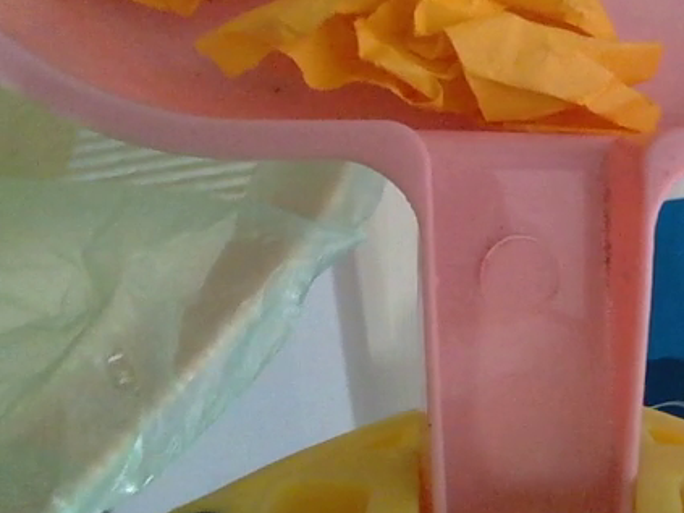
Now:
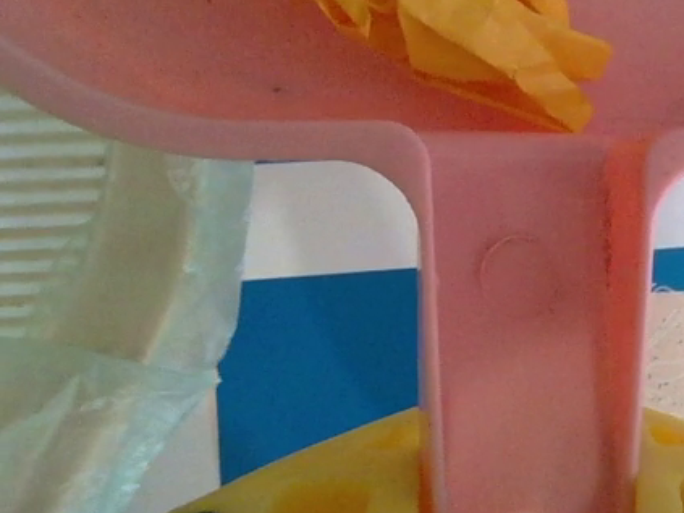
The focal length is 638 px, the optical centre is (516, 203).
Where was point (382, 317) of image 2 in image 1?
hidden
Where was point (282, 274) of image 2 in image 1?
hidden
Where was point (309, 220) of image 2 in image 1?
hidden
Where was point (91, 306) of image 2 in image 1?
[281, 187]
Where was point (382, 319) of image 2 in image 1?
hidden
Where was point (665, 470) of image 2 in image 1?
on the gripper
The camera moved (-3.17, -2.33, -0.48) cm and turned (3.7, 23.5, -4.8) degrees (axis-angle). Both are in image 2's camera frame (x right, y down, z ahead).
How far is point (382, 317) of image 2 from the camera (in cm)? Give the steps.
Same point in image 1: hidden, so can't triangulate
Estimated depth ≈ 62.4 cm
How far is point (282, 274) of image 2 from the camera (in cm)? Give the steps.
Same point in image 1: hidden, so can't triangulate
Estimated depth ≈ 61.4 cm
